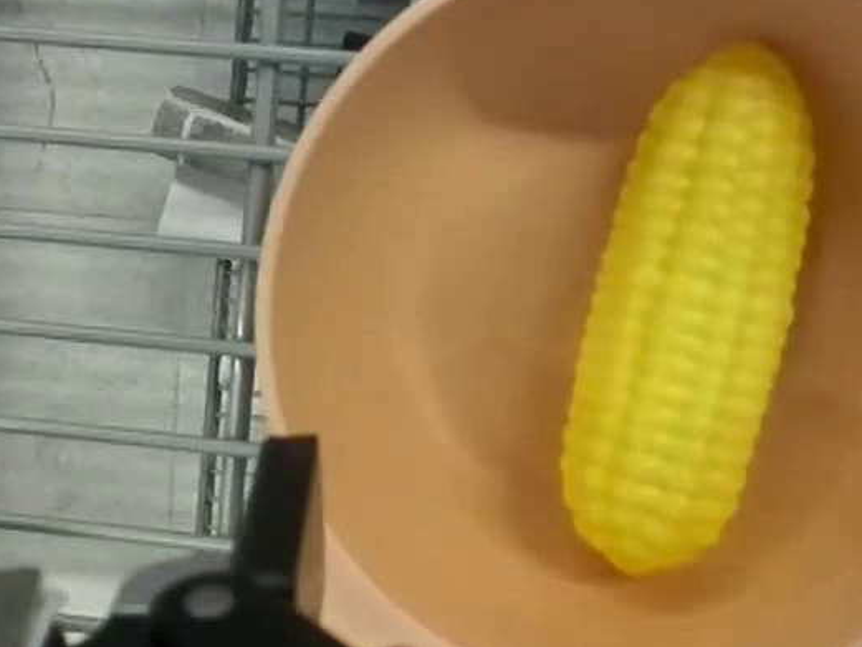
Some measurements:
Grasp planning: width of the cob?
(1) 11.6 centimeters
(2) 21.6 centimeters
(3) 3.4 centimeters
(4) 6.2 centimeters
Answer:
3
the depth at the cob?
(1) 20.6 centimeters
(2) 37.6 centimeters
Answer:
1
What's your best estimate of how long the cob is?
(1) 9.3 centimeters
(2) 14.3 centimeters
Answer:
1
